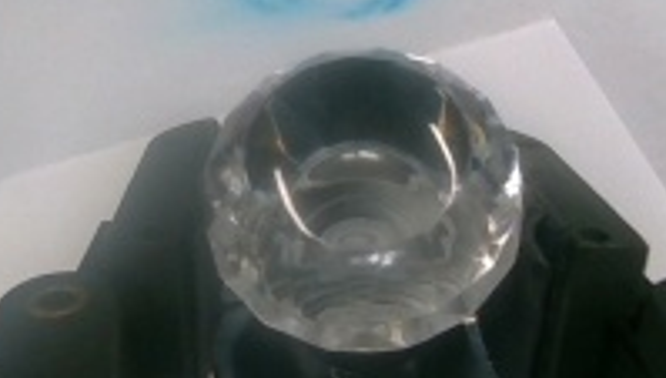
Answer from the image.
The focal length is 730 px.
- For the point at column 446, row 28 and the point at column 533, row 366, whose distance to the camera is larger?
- The farther one is the point at column 446, row 28.
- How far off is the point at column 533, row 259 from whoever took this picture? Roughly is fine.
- 8 cm, roughly.
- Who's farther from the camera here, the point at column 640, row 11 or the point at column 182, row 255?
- The point at column 640, row 11 sits farther back.
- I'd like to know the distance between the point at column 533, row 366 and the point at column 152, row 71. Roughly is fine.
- Estimated: 11 cm.
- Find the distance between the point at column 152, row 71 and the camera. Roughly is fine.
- Roughly 16 cm from the viewpoint.
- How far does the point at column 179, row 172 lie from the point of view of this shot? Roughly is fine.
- 9 cm.
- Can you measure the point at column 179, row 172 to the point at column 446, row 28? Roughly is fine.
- About 9 cm.
